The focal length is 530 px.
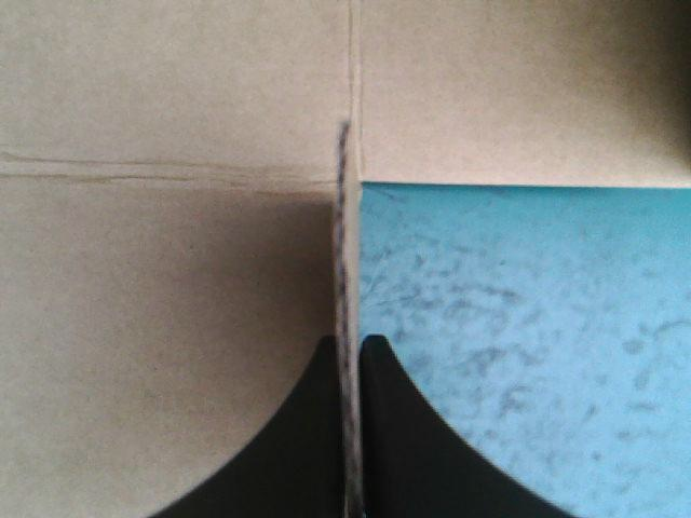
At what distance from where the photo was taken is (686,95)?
0.20 m

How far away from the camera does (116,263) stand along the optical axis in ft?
0.51

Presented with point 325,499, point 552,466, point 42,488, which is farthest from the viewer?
point 552,466

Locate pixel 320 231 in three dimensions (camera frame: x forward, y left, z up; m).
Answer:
(0.166, 0.007, 0.001)

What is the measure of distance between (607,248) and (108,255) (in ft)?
0.52

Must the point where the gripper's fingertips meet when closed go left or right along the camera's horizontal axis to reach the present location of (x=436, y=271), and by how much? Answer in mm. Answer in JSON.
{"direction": "right", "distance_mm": 28}

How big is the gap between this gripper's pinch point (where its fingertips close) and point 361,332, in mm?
42

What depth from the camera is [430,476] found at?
0.224 ft

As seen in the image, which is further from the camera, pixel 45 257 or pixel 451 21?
pixel 451 21

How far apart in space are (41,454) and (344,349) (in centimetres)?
9.8

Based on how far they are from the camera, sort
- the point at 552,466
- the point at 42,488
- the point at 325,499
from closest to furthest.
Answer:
the point at 325,499, the point at 42,488, the point at 552,466

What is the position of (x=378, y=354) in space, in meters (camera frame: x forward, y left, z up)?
(0.107, -0.007, -0.024)

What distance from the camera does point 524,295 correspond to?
17.6cm

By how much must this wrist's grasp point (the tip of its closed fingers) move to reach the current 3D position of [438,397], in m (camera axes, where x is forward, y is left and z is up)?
(0.046, -0.028, -0.019)

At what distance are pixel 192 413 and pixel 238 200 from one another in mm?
64

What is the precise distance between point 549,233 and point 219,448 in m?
0.12

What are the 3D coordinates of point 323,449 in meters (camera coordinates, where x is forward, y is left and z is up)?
(0.075, 0.003, -0.030)

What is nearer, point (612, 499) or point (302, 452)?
point (302, 452)

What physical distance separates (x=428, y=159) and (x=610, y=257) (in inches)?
2.83

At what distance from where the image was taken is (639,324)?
0.18 m

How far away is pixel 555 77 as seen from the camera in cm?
18.5

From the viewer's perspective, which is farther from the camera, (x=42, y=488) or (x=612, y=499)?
(x=612, y=499)

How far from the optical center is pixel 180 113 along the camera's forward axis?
160 millimetres

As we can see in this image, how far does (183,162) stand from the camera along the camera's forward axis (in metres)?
0.16

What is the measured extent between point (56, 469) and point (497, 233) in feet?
0.48

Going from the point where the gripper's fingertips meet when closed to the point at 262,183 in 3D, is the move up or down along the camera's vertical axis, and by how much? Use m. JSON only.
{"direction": "up", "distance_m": 0.047}

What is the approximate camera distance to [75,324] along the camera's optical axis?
15.1cm
